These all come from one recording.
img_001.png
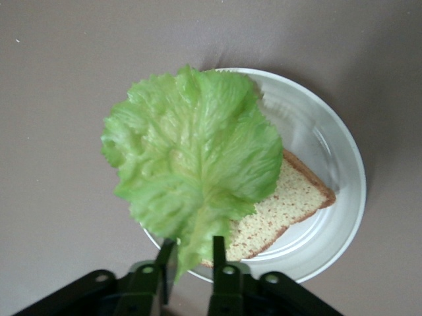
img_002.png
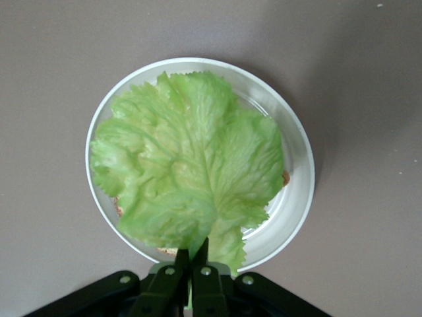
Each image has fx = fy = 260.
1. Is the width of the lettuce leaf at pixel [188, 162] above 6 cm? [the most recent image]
Yep.
